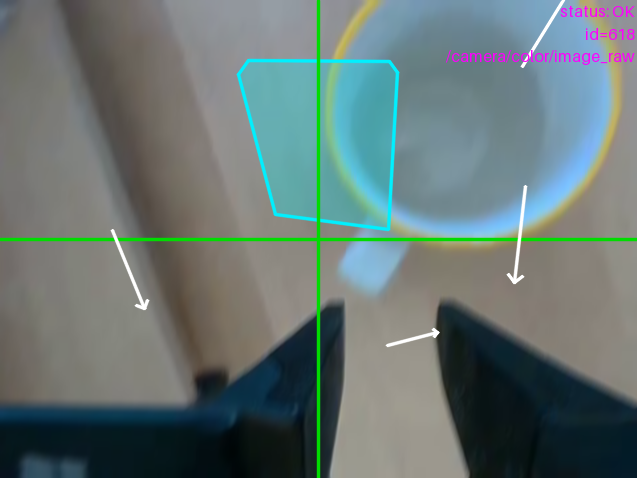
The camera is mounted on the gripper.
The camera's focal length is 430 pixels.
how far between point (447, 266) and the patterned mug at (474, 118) About 7.9 cm.
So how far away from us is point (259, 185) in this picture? Looks like 24.1 cm.
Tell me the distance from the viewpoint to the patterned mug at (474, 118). The patterned mug at (474, 118) sits about 22.0 cm away.
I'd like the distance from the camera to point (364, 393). Roughly 24.7 cm.
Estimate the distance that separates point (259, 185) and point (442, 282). I'd say 11.4 cm.
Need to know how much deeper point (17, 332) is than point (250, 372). That's about 15.4 cm.
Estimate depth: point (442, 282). I'd say 23.3 cm.
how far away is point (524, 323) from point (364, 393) Straight line: 9.9 cm.
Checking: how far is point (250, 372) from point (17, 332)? It's about 20.9 cm.
